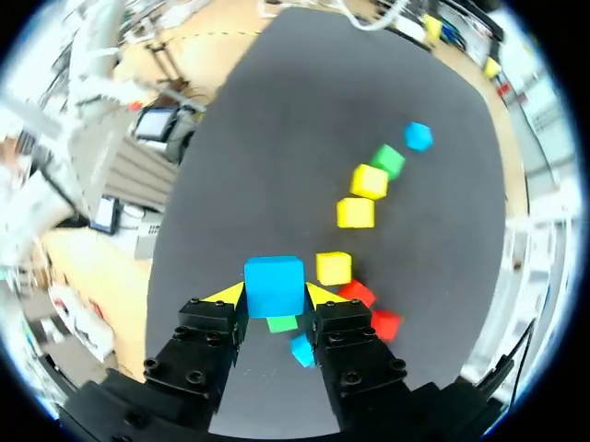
Operator: In this photo, does the spot at 161,262 lie less than 50 cm from the point the shot was taken from?
Robot: Yes
Operator: What is the depth value of the spot at 297,133? (in cm) No need to be exact.
Robot: ~24 cm
Operator: What depth does the camera see the spot at 355,201 at? (in cm) No need to be exact.
Robot: ~20 cm
